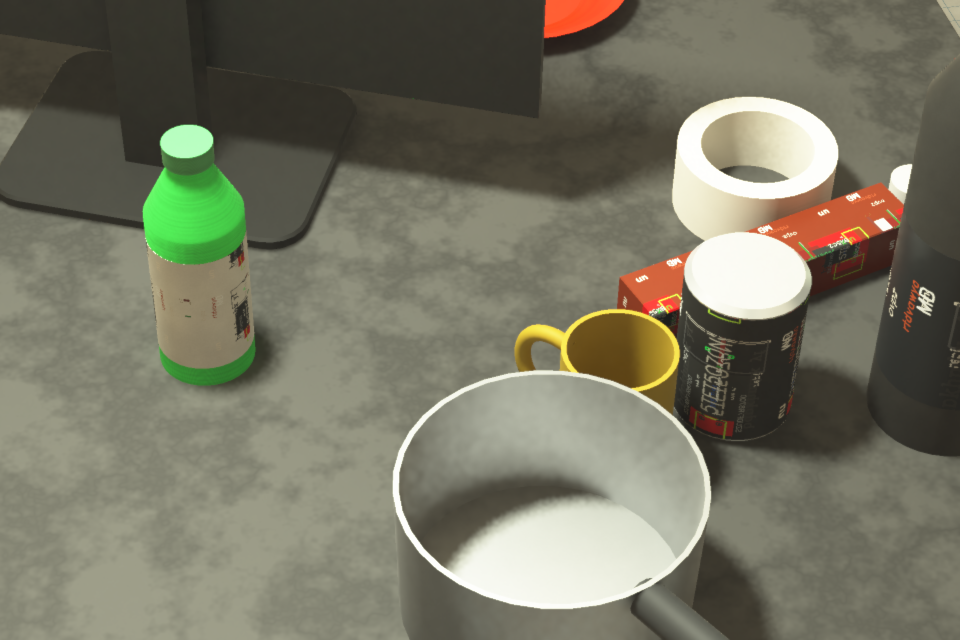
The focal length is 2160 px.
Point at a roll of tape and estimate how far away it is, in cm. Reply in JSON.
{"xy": [750, 144], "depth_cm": 148.4}
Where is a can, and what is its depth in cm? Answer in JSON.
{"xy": [740, 335], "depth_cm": 124.2}
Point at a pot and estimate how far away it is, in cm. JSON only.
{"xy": [550, 515], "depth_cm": 125.8}
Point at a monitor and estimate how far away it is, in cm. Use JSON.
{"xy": [243, 111], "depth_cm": 151.5}
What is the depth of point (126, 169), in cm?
146.7
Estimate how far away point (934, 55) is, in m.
1.59
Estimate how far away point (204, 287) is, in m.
1.28
